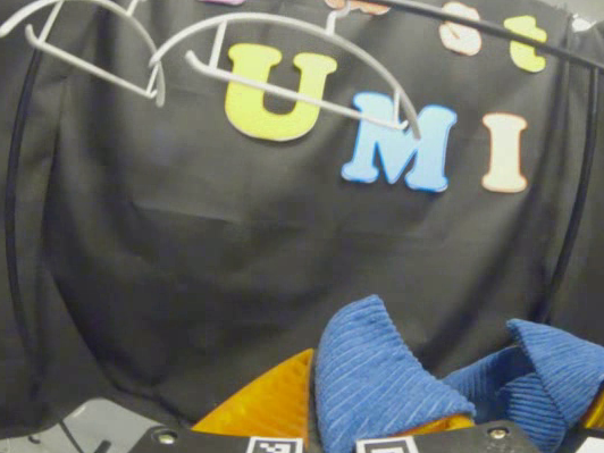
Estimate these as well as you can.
* **camera-to-black rail at pixel column 401, row 5 distance (mm):** 395
* **closest to lens, pixel column 24, row 89 or pixel column 86, row 132:** pixel column 24, row 89
* **distance camera to pixel column 386, row 195 (mm):** 1055
* **pixel column 394, row 276 camera range (mm):** 1062
